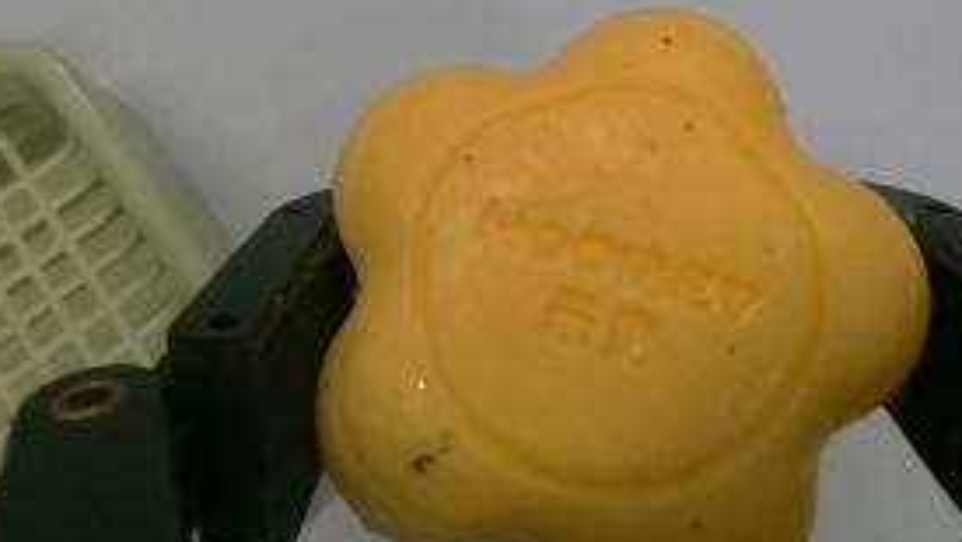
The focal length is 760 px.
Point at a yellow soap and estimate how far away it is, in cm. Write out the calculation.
Position in the image: (641, 302)
Edges: (362, 290), (920, 328)
Size in pixels = sqrt((920 - 362)^2 + (328 - 290)^2) = 559 px
Real size ≈ 4.9 cm
Distance = focal length * real size / size in pixels = 760 * 4.9 / 559 = 6.7 cm
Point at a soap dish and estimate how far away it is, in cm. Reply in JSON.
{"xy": [8, 243], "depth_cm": 17.1}
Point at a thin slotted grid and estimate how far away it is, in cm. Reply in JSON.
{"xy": [12, 288], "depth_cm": 16.7}
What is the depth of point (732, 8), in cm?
20.6
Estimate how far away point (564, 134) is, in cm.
6.5
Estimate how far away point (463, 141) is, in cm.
6.5
